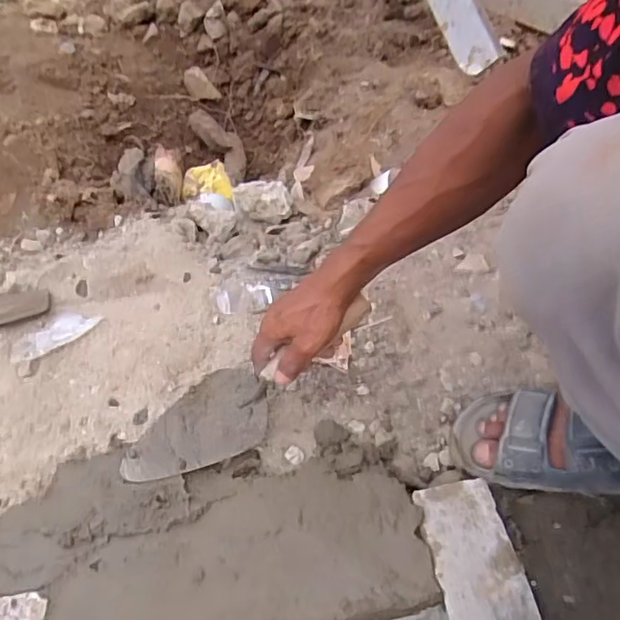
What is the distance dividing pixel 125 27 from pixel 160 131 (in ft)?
1.22

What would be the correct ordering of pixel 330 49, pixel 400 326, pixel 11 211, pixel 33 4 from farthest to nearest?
pixel 33 4, pixel 330 49, pixel 11 211, pixel 400 326

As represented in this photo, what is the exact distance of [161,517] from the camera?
532mm

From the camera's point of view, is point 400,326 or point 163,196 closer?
point 400,326

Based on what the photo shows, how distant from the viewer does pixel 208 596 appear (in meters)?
0.48

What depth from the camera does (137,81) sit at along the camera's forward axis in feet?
4.07

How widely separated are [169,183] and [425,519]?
2.336 feet

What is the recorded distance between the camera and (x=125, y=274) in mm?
774

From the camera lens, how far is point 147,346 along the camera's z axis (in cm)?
68.6

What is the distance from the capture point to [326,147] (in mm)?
1143

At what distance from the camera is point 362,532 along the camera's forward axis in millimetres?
517

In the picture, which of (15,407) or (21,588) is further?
(15,407)

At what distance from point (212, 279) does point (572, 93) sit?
537mm

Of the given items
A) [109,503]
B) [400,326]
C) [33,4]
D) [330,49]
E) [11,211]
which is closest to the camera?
[109,503]

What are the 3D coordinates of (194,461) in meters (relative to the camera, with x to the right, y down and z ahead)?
(-0.119, 0.157, 0.566)

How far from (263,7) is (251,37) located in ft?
0.29

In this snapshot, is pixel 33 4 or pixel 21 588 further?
pixel 33 4

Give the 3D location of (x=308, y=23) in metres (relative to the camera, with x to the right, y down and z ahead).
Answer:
(-0.003, -0.679, 1.296)

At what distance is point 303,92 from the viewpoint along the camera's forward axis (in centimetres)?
120.0

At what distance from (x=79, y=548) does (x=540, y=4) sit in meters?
1.05

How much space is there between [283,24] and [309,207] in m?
0.62

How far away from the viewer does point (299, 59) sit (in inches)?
49.56

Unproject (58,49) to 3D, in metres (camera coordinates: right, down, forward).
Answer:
(-0.579, -0.599, 1.255)
